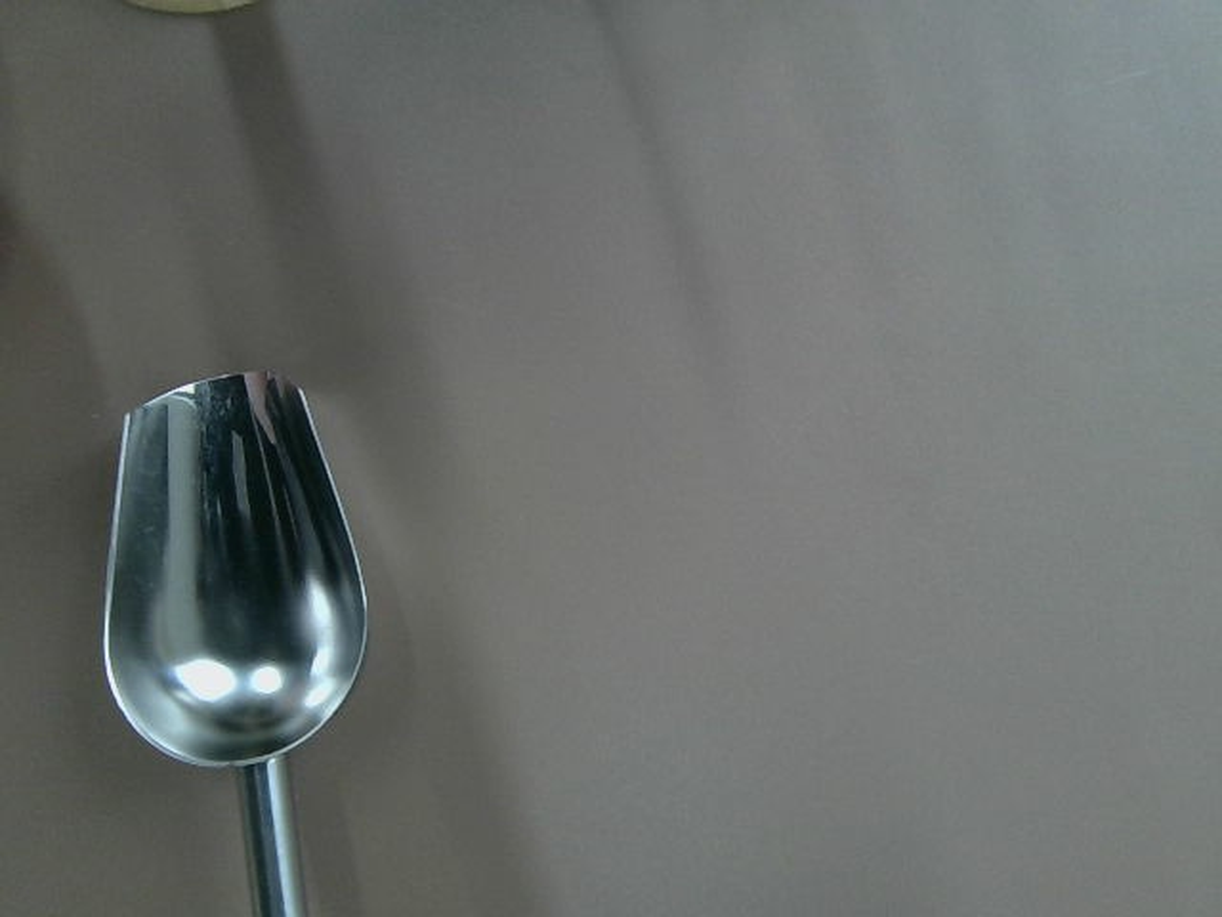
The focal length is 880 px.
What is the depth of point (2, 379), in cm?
36.3
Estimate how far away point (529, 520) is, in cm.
36.7
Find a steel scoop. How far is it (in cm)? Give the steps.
Pixel: (235, 591)
Edges: (106, 635), (363, 650)
Size in pixels = sqrt((363 - 106)^2 + (650 - 635)^2) = 257 px
True size: about 9.6 cm
Distance = focal length * true size / size in pixels = 880 * 9.6 / 257 = 32.9 cm
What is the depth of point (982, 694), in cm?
37.0
